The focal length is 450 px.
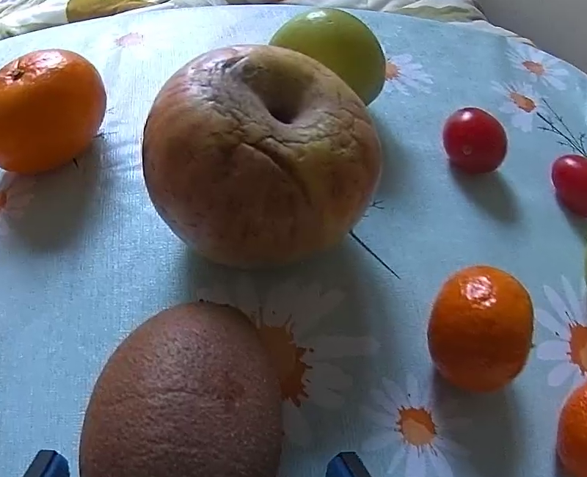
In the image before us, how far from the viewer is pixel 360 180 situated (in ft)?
0.40

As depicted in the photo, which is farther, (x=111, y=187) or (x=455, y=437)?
(x=111, y=187)

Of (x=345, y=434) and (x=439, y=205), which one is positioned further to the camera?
(x=439, y=205)

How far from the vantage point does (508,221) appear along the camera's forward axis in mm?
189

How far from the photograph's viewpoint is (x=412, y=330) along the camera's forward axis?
5.82 inches

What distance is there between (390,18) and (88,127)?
0.793 feet

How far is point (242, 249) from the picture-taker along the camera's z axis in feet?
0.39

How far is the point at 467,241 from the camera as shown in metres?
0.18

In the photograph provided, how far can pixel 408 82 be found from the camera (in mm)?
246

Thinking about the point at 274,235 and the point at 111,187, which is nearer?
the point at 274,235

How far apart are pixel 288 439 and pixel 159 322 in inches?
1.99

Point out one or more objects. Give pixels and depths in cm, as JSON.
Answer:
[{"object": "wrinkled apple", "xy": [260, 161], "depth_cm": 10.9}, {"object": "brown kiwi", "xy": [183, 425], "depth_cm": 8.6}]

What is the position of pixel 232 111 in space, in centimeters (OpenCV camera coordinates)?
(-1.4, -3.3, 11.1)

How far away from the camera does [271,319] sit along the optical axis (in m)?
0.14

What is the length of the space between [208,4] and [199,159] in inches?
21.21

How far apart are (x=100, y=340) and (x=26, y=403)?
32mm

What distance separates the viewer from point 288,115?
12.7 centimetres

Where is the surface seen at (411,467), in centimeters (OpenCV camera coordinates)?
(3.8, 6.5, 11.9)
